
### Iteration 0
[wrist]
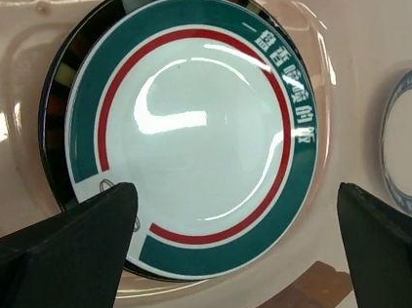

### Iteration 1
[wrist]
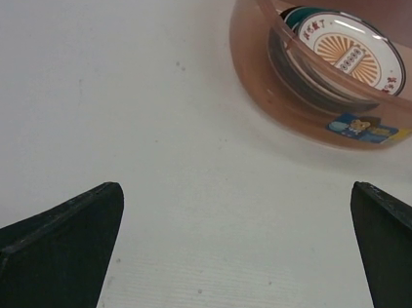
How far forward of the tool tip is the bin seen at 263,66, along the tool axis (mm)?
~349 mm
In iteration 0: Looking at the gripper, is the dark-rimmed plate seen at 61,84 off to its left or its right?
Left
